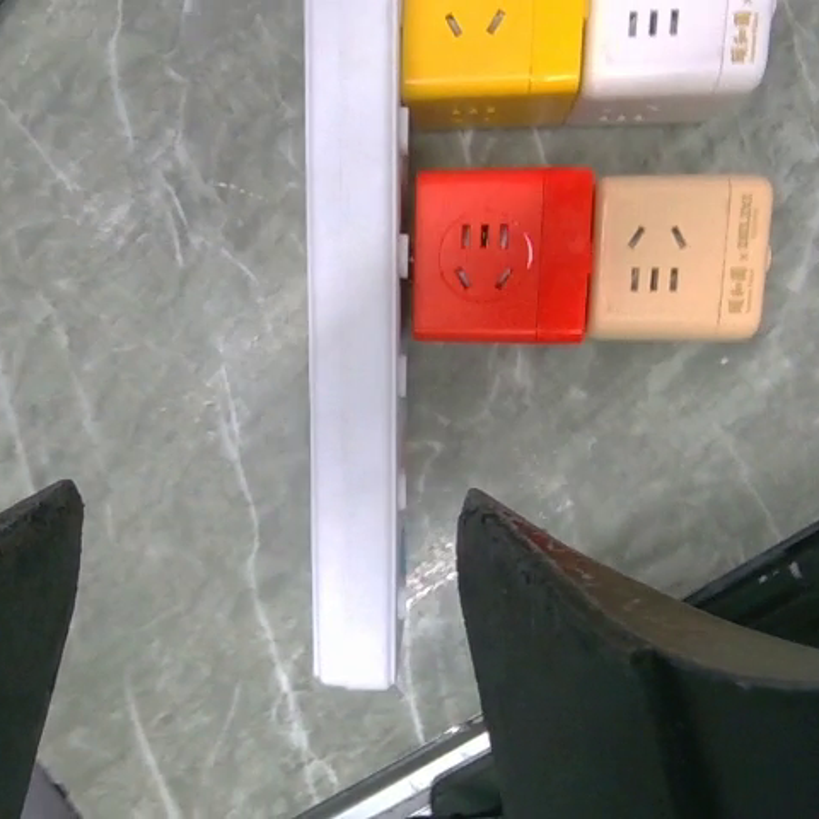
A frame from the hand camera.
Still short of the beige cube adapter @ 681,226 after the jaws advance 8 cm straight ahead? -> Yep.
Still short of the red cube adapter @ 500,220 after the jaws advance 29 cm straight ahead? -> Nope.
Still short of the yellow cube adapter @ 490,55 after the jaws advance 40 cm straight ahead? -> Nope.
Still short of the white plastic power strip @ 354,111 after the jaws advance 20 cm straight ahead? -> Nope.
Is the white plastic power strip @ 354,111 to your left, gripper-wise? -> Nope.
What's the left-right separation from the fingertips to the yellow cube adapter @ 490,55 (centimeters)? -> right by 6.7
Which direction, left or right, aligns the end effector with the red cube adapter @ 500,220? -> right
